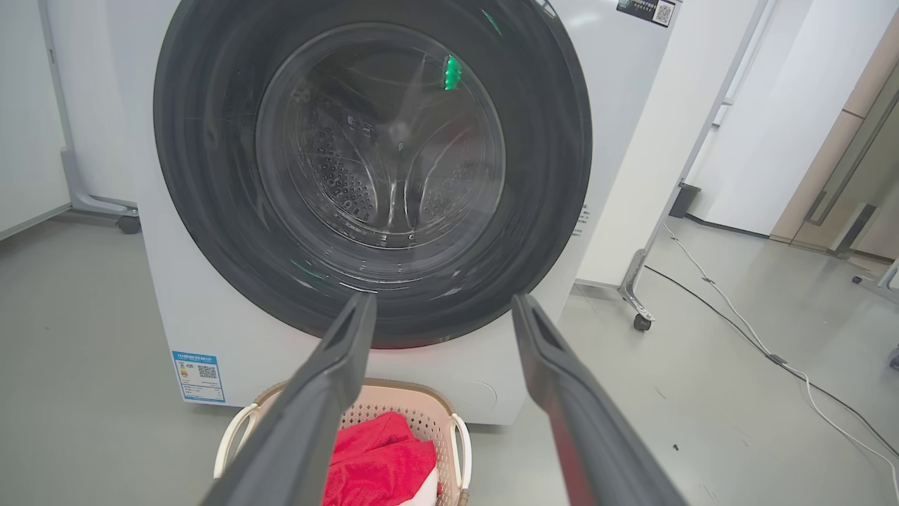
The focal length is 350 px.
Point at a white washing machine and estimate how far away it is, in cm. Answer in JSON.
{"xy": [379, 139], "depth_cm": 40.9}
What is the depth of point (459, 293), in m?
0.441
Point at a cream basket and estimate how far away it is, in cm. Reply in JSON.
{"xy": [410, 399], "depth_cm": 49.0}
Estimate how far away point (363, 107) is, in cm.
39.0
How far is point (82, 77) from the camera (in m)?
0.802
